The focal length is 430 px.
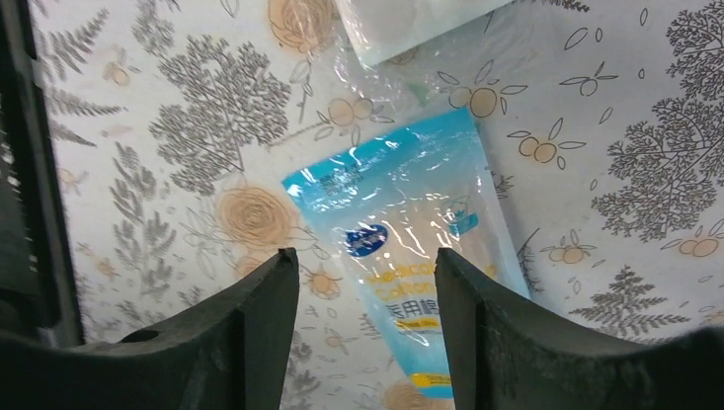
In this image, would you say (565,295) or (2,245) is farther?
(2,245)

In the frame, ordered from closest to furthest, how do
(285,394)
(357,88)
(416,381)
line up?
1. (357,88)
2. (416,381)
3. (285,394)

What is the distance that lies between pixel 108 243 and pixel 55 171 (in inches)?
1.92

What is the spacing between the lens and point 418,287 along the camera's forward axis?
0.237 metres

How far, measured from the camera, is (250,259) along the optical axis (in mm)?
243

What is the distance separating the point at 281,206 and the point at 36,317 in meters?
0.211

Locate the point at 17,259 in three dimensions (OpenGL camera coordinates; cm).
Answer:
(-21.4, -3.4, -26.6)

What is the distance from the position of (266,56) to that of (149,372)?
0.507 feet

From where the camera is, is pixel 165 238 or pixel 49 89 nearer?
pixel 49 89

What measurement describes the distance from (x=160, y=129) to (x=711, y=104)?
240 millimetres

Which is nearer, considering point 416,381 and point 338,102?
point 338,102

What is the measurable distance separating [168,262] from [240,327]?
19.1cm

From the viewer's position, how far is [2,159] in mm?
226

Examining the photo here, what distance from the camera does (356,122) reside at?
0.625 feet

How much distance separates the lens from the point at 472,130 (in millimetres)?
183

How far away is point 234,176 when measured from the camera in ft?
0.704

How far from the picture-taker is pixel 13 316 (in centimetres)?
28.9

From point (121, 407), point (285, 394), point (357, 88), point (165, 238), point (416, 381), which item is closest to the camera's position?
point (121, 407)

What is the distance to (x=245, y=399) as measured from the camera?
87 millimetres

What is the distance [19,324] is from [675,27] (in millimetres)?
403

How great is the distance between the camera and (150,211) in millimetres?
234

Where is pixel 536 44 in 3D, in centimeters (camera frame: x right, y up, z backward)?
(6.7, 6.1, -16.0)

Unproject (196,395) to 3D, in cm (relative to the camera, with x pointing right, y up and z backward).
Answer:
(-2.5, -2.8, -6.4)
